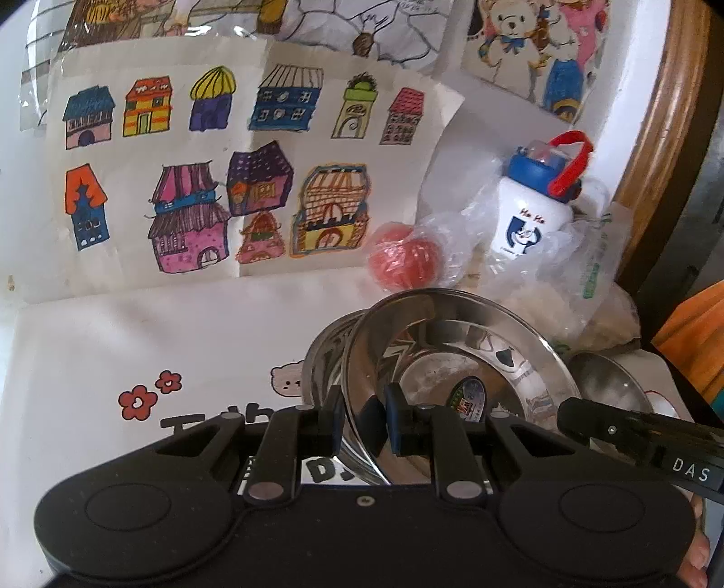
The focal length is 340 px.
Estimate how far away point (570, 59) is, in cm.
29.9
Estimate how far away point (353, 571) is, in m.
0.040
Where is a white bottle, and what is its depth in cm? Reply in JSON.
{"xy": [529, 213], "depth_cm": 33.8}
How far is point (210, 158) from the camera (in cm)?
24.6
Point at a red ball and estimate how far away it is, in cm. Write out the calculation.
Pixel: (401, 264)
Endpoints: (368, 261), (440, 251)
Size in pixels = sqrt((440 - 368)**2 + (261 - 251)**2) = 73 px
True size ~ 7.4 cm
Depth = focal length * true size / size in pixels = 340 * 7.4 / 73 = 34.5 cm
